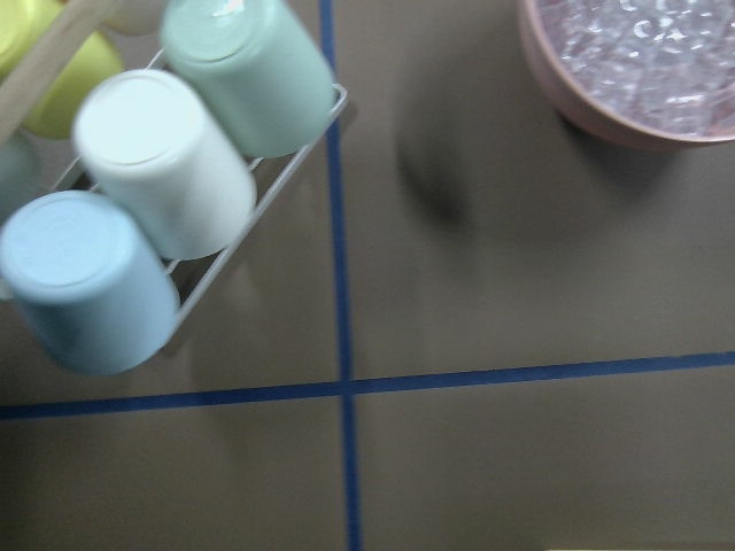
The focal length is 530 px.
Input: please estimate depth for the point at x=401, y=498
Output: Depth: 374 mm.
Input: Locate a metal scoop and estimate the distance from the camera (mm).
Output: I can't spot any metal scoop.
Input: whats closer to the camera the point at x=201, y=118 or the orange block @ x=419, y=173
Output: I can't see the orange block here.
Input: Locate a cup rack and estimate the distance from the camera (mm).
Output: x=265, y=200, 383 mm
